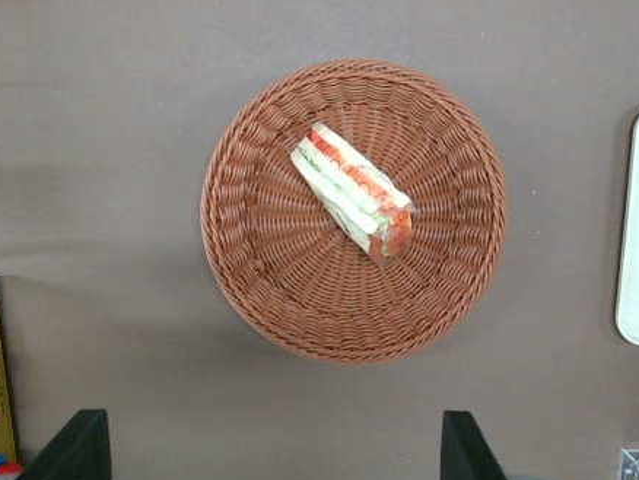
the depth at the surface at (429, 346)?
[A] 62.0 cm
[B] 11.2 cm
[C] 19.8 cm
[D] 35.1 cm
[A]
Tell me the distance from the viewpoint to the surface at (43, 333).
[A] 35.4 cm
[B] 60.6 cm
[B]
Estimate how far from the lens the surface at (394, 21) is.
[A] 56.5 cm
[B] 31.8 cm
[A]
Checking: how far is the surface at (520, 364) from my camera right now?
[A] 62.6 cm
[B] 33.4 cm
[A]
